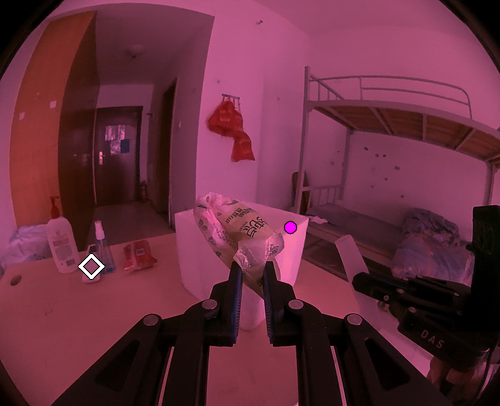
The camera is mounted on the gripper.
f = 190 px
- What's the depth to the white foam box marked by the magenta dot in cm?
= 28.7
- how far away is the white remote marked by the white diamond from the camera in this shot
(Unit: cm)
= 33.5
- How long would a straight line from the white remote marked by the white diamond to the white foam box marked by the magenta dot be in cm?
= 45.9
